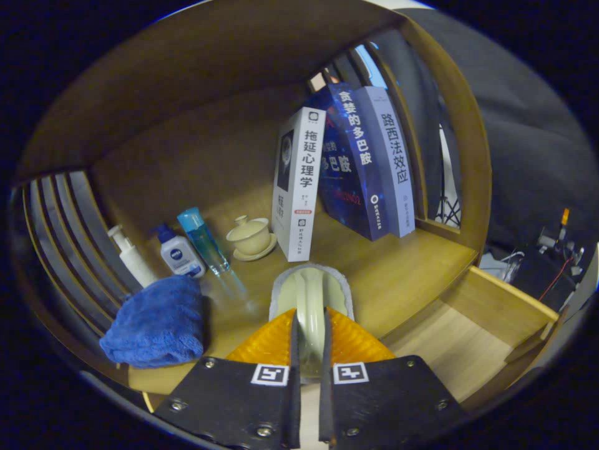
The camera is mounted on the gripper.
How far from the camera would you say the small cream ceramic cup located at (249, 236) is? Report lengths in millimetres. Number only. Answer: 309
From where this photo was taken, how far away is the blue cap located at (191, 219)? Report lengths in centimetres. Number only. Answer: 28.1
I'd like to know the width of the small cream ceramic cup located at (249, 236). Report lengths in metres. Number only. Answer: 0.072
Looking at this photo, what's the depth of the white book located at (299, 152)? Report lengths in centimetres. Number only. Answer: 24.3
